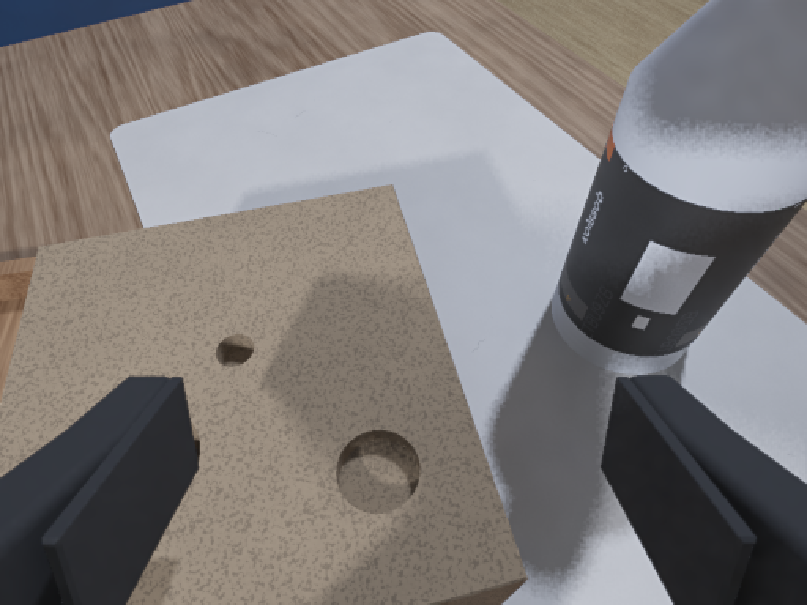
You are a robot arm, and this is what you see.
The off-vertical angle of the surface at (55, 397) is 90°.
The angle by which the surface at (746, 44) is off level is 61°.
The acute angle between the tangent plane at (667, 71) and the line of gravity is 29°.
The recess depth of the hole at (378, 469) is 0.007 meters.
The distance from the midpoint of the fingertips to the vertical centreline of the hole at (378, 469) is 0.006 meters.
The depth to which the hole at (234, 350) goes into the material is 0.008 meters.
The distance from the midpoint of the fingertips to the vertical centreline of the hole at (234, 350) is 0.059 meters.
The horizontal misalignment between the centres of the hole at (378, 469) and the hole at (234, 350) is 0.054 meters.
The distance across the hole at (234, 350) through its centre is 0.011 meters.
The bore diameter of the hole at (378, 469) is 0.020 meters.
